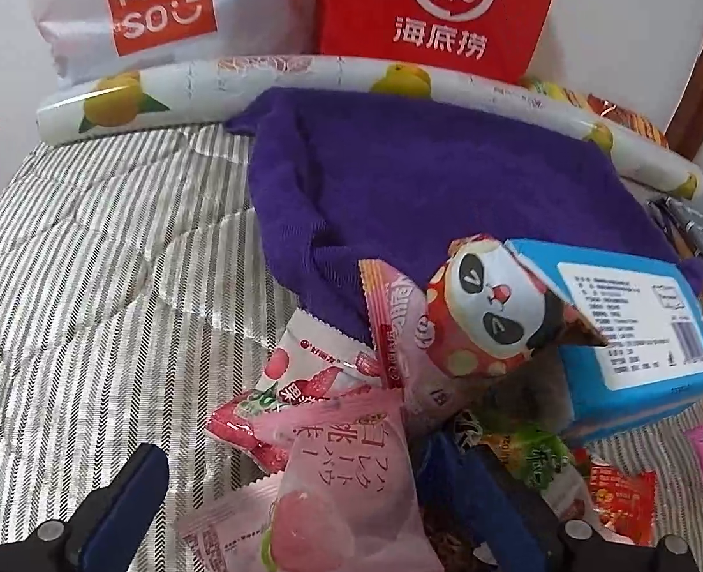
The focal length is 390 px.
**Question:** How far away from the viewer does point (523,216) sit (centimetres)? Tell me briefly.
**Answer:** Close to 28.5 centimetres.

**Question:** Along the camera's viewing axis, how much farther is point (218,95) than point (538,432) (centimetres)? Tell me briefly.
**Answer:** 16.4 centimetres farther.

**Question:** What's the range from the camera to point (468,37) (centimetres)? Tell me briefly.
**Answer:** Somewhere near 32.6 centimetres.

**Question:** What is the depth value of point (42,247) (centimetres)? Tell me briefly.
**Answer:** 20.1 centimetres.

